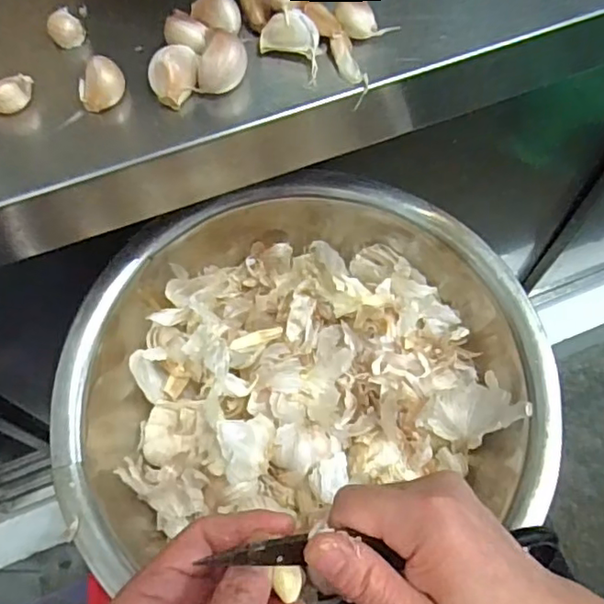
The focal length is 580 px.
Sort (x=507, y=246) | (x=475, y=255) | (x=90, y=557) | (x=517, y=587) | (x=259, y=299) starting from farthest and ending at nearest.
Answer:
(x=507, y=246) > (x=259, y=299) > (x=475, y=255) > (x=90, y=557) > (x=517, y=587)

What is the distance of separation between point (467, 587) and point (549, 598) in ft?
0.128

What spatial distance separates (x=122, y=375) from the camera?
431 mm

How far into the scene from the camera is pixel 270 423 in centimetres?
40.7

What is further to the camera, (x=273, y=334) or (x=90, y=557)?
(x=273, y=334)

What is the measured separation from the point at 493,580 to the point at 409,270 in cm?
25.1

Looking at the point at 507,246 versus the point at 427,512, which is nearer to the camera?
the point at 427,512

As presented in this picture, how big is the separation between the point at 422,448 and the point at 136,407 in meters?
0.212

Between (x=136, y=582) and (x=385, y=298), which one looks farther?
(x=385, y=298)

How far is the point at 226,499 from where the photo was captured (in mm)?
388

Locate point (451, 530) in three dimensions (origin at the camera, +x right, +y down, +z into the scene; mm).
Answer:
(60, 91, 232)

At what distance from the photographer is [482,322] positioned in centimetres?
42.8

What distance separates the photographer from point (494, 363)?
0.423 metres

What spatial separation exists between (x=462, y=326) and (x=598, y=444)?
708mm

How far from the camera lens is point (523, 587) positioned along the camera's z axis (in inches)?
9.20

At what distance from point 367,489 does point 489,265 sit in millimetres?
209

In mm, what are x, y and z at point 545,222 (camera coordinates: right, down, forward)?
(318, -104, 756)

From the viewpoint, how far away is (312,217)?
0.491 metres

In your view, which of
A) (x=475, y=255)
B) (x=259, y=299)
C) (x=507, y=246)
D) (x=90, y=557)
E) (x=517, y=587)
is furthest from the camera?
(x=507, y=246)

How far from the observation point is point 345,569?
235 millimetres

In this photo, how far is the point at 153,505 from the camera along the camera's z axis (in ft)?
1.310

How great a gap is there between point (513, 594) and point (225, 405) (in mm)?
250

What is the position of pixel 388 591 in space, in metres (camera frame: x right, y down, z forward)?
(0.035, 0.116, 0.233)
